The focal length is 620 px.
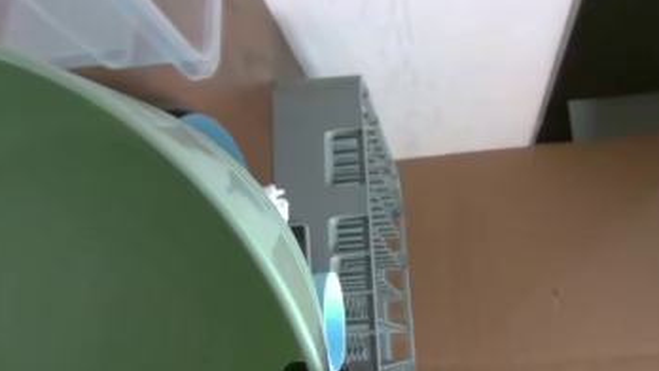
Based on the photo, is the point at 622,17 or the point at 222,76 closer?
the point at 222,76

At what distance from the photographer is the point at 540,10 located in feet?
2.463

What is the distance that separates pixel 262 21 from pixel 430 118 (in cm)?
47.0

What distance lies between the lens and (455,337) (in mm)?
1162

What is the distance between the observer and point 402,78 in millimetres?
909

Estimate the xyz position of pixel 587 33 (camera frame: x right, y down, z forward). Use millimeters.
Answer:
(359, -212, 848)

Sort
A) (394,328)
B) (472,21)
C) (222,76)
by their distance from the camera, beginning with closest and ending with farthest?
1. (222,76)
2. (472,21)
3. (394,328)

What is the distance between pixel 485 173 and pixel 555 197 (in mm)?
141

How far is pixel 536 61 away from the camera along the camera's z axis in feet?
2.906

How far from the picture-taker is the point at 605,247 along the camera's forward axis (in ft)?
3.767

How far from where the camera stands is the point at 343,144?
664 millimetres

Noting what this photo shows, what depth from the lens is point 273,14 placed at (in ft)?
2.361

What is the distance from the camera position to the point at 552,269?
115.7cm

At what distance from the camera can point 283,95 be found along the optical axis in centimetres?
68.8

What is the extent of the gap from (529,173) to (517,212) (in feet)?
0.276

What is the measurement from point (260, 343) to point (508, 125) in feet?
3.516

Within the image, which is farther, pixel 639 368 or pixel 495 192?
pixel 495 192

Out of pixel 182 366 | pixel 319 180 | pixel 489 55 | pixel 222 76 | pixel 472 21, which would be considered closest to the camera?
pixel 182 366

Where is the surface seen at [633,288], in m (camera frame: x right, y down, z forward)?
(0.552, 0.187, 1.115)

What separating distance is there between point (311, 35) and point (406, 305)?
0.534m

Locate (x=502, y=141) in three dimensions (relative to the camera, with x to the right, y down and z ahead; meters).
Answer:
(0.337, -0.087, 1.198)

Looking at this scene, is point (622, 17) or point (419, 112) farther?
point (419, 112)
